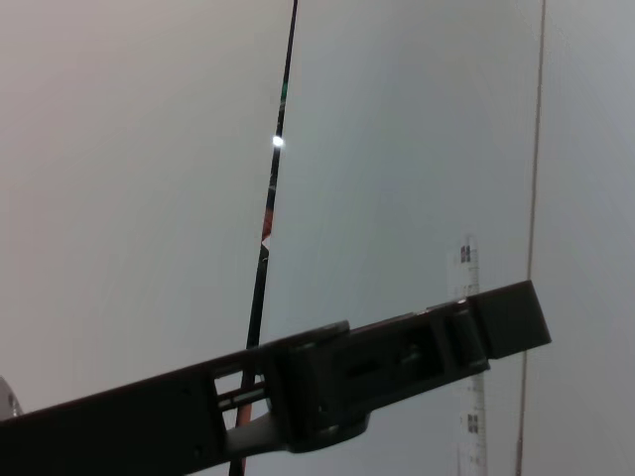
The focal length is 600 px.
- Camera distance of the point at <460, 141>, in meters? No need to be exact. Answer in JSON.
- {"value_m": 0.57}
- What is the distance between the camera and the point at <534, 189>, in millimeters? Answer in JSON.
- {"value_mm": 501}
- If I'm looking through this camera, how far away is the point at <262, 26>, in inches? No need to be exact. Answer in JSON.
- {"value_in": 33}
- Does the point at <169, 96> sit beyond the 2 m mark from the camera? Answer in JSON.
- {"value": false}
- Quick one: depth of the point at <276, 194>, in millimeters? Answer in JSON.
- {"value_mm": 834}
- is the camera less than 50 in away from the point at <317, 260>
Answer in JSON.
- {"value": true}
